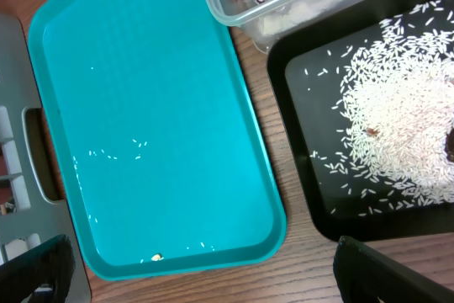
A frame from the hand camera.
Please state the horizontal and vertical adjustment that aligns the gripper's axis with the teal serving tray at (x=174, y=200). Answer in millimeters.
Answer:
left 37 mm, down 128 mm
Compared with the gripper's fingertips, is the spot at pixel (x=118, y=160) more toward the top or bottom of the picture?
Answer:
top
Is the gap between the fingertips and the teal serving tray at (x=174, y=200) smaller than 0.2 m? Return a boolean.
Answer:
false
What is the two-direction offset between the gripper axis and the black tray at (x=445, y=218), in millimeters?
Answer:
right 200 mm, down 73 mm
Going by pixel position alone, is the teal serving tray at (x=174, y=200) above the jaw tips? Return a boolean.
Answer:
true
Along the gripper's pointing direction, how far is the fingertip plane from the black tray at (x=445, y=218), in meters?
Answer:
about 0.110 m
